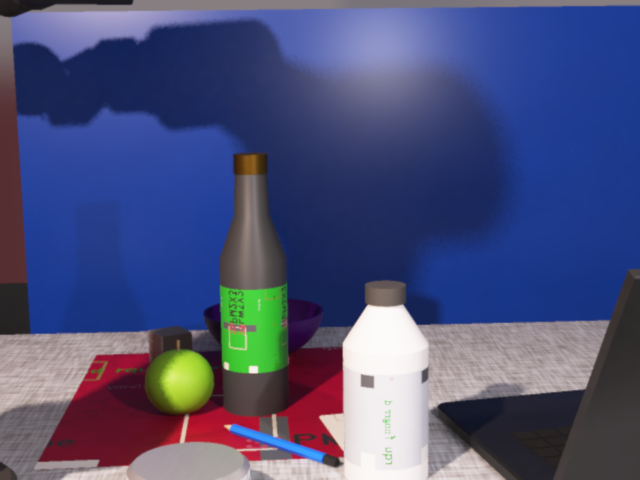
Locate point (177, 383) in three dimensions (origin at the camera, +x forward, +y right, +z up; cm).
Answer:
(87.2, -12.4, -12.5)

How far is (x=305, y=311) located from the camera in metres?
1.135

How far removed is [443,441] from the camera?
826mm

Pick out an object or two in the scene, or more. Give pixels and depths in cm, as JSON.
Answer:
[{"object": "pencil", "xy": [284, 445], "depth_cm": 80.5}]

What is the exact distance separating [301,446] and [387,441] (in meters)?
0.099

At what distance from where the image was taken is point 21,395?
96.2 cm

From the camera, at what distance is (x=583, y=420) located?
62.0 cm

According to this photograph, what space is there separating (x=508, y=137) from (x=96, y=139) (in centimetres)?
56.2

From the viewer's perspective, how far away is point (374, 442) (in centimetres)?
72.6

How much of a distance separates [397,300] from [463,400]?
205mm

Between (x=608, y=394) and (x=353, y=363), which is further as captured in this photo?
(x=353, y=363)

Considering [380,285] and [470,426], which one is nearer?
[380,285]

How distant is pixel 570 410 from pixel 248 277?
0.983 feet

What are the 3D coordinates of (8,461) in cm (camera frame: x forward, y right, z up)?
(79.6, -24.7, -17.6)

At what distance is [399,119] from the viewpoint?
1.369m

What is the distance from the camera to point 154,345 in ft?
3.455

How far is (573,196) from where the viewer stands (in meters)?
1.396

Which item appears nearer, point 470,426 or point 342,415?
point 470,426
